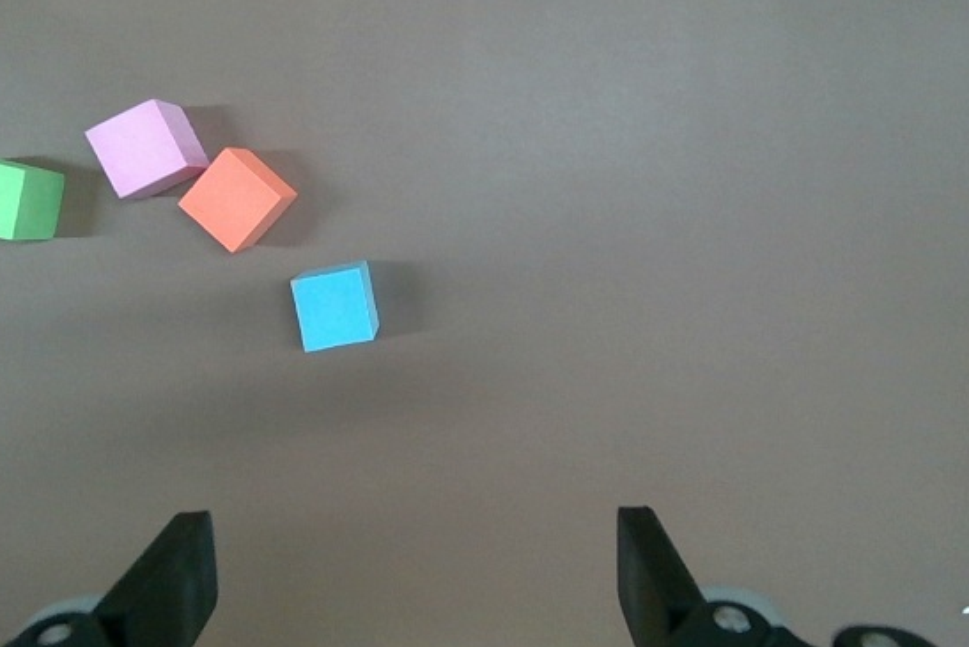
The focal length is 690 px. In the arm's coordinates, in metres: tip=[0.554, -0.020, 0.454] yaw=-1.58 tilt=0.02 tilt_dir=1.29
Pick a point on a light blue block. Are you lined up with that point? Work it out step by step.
Light blue block: at (335, 302)
Spot straight below the gripper: (455, 278)
Gap right in the picture ≈ -0.097 m
Gap up in the picture ≈ -0.011 m
Picture right, in the arm's axes = (cos(yaw), sin(yaw)) = (cos(-1.58), sin(-1.58)) = (-0.009, -1.000)
Picture up, in the arm's axes = (-sin(yaw), cos(yaw)) = (1.000, -0.009)
Move = gap right * picture right + gap up * picture up = -0.097 * (-0.009, -1.000) + (-0.011) * (1.000, -0.009) = (-0.010, 0.097) m
Target = tip + move = (0.554, -0.020) + (-0.010, 0.097) = (0.544, 0.077) m
Length of the move = sqrt((-0.010)^2 + 0.097^2) = 0.098 m
Lined up (within 0.02 m)? 0.098 >= 0.02, so no
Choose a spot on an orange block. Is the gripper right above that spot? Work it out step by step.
Orange block: at (236, 199)
Spot straight below the gripper: (455, 278)
Gap right in the picture ≈ -0.175 m
Gap up in the picture ≈ 0.073 m
Picture right, in the arm's axes = (cos(yaw), sin(yaw)) = (cos(-1.58), sin(-1.58)) = (-0.009, -1.000)
Picture up, in the arm's axes = (-sin(yaw), cos(yaw)) = (1.000, -0.009)
Move = gap right * picture right + gap up * picture up = -0.175 * (-0.009, -1.000) + 0.073 * (1.000, -0.009) = (0.075, 0.174) m
Target = tip + move = (0.554, -0.020) + (0.075, 0.174) = (0.629, 0.154) m
Length of the move = sqrt(0.075^2 + 0.174^2) = 0.189 m
Lined up (within 0.02 m)? 0.189 >= 0.02, so no
